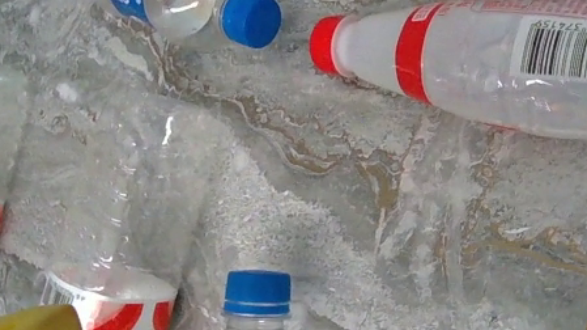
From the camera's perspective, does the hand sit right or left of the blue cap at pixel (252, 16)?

Right.

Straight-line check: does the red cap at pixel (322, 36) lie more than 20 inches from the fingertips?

No.

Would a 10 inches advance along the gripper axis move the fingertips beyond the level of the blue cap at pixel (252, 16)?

Yes.

